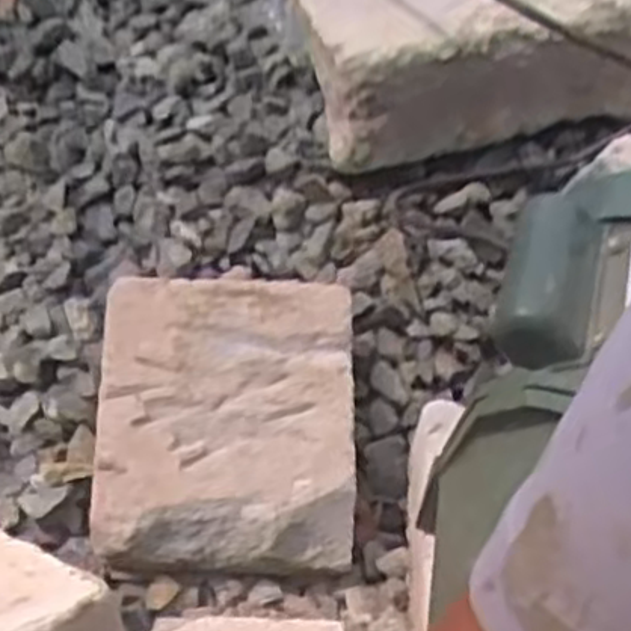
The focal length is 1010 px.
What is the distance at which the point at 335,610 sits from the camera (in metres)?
0.67

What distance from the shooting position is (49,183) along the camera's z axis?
0.77 m

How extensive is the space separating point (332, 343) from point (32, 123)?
32.8 centimetres

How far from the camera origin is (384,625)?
0.66 m

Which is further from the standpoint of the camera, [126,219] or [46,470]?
[126,219]

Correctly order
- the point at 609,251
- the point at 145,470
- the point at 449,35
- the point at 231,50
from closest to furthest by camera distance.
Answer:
the point at 609,251
the point at 145,470
the point at 449,35
the point at 231,50

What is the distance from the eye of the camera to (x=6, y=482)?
0.71 m

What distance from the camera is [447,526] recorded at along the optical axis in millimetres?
503

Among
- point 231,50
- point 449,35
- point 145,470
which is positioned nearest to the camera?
point 145,470

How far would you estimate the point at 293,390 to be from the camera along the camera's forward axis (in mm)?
660

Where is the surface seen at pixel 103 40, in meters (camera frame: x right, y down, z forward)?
(-0.173, -0.222, 0.827)

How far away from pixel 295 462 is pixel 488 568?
34.6cm

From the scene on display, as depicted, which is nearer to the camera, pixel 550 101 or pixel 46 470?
pixel 46 470

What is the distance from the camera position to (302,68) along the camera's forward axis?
0.85m

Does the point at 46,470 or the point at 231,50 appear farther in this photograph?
the point at 231,50

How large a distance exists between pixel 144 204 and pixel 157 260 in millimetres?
48

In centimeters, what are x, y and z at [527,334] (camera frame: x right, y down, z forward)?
(10.7, 1.1, 52.1)

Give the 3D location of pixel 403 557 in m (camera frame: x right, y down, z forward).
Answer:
(0.060, 0.165, 0.680)

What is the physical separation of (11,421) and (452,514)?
362 mm

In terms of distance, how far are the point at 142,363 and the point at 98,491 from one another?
0.09 meters

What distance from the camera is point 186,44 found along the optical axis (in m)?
0.84

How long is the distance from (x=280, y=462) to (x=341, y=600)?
0.11 meters

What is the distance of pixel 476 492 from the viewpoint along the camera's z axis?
19.31 inches
